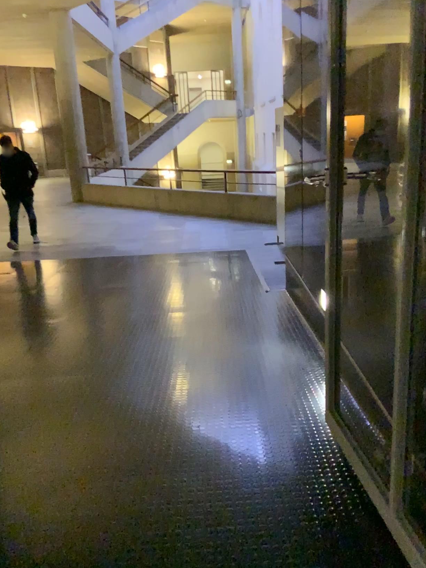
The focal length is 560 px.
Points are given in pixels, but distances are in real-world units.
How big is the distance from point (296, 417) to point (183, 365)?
0.96 m

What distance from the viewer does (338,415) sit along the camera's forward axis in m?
2.28

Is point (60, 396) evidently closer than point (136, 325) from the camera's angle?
Yes

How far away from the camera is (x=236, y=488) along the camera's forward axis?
2067mm

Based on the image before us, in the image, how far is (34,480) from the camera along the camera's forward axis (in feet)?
7.21

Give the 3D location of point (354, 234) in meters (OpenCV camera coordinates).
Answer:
(0.72, -0.26, 2.84)

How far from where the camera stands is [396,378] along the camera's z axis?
1.57 metres

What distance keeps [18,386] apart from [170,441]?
1.13m

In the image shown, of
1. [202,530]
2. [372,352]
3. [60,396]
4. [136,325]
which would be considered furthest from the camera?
[136,325]

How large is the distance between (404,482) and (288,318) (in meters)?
2.54

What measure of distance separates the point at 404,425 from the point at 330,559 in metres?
0.47

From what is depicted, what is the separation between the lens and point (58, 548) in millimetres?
1783

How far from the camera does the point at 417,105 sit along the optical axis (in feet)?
4.42

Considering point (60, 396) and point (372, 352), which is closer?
point (372, 352)

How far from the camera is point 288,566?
1.64 m

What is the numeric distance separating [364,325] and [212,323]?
152cm

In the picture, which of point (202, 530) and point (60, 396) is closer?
point (202, 530)

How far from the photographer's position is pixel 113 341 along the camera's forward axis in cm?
383

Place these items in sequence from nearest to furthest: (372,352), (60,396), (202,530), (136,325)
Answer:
(202,530) < (372,352) < (60,396) < (136,325)

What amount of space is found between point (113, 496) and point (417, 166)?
156 cm

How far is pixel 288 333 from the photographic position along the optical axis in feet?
12.6

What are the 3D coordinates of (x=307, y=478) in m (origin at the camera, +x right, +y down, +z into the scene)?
(0.36, 0.74, 2.11)

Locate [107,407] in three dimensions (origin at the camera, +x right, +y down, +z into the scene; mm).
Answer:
(-542, 635, 2866)
